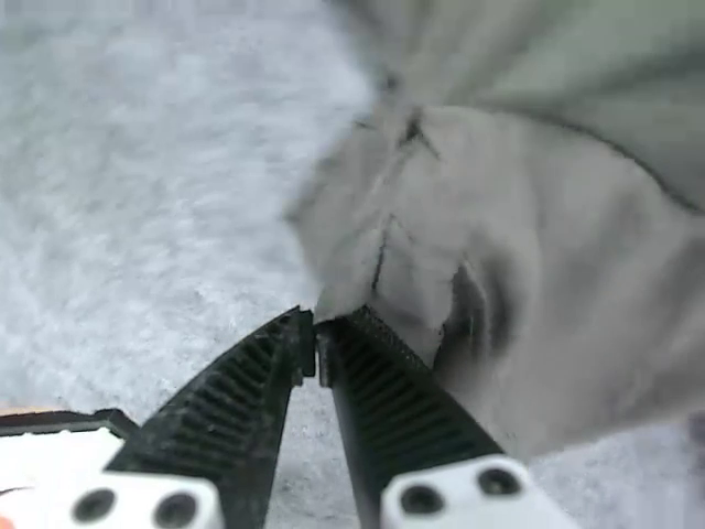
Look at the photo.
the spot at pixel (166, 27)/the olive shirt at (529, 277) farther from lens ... the olive shirt at (529, 277)
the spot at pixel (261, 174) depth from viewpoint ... 13.6 cm
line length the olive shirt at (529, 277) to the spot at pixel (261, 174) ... 8.0 cm
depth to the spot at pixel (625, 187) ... 12.9 cm
